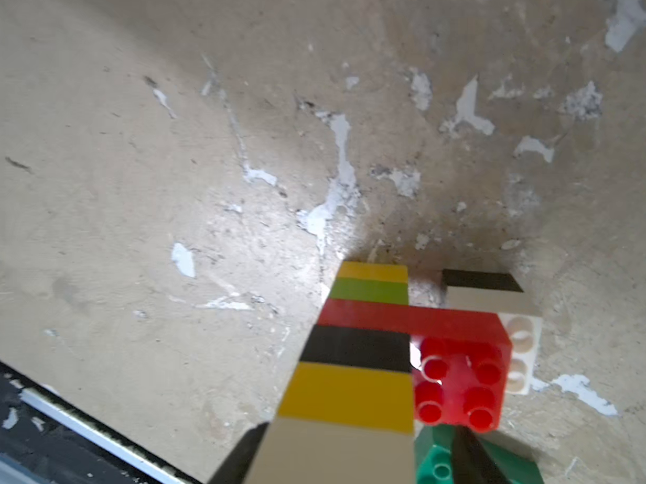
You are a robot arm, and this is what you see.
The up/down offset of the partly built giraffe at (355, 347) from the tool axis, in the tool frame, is 1.6 cm up.
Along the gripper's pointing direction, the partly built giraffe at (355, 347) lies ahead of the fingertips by 1.9 cm.
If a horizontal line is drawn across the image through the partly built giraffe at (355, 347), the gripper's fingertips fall below it.
